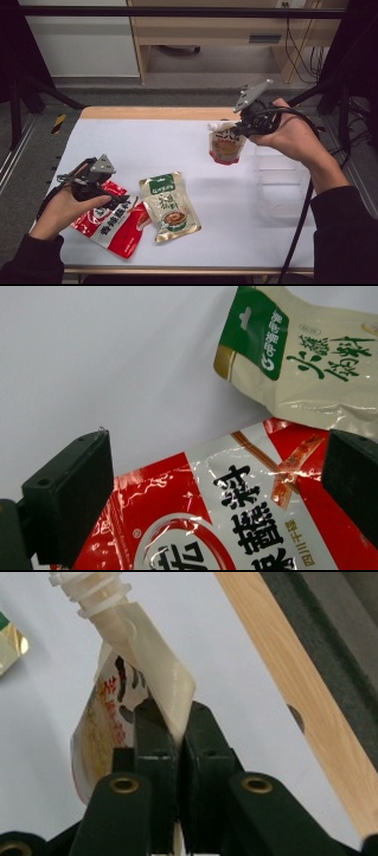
- the spot at (x=214, y=812) range from camera: 8.0 centimeters
- the spot at (x=276, y=711) range from camera: 40.6 centimeters
- the spot at (x=64, y=770) range from camera: 29.7 centimeters
- the spot at (x=191, y=672) range from camera: 37.8 centimeters
- the spot at (x=316, y=742) range from camera: 44.2 centimeters
